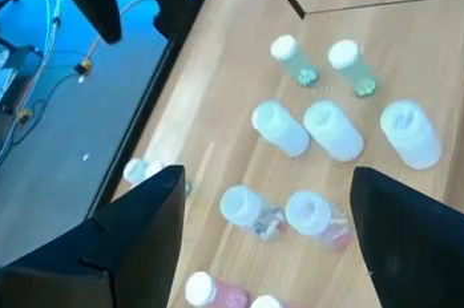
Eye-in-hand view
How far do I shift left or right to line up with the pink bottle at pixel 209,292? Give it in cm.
left: 2.7

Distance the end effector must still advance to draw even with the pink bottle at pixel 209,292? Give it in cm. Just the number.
17.7

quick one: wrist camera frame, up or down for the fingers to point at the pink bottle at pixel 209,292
down

